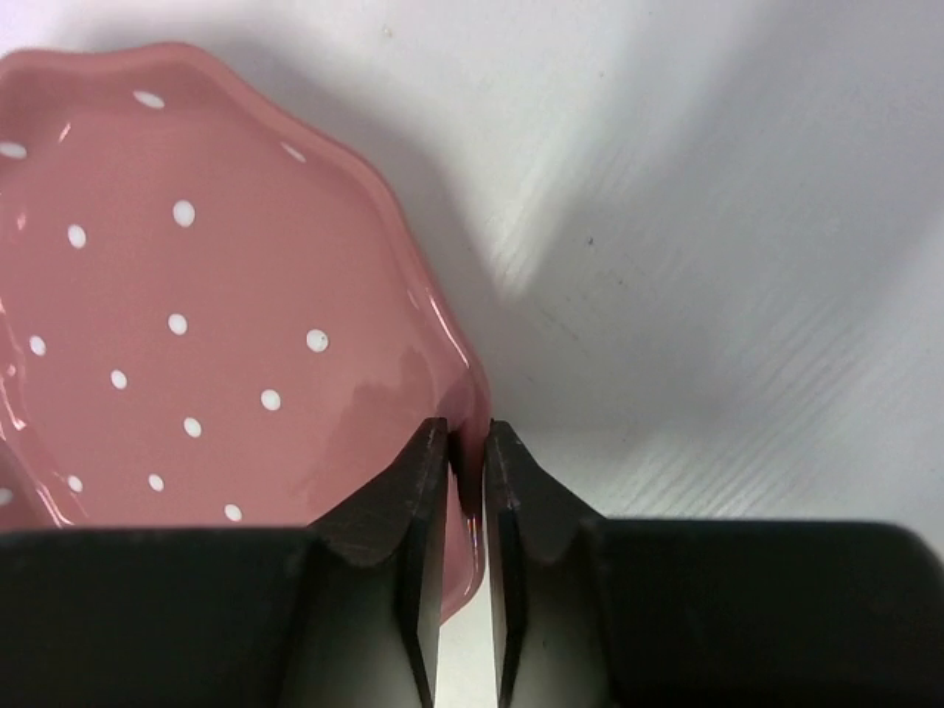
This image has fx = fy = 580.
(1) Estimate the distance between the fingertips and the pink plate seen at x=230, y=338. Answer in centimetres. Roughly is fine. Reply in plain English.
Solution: The separation between the fingertips and the pink plate measures 7 cm.
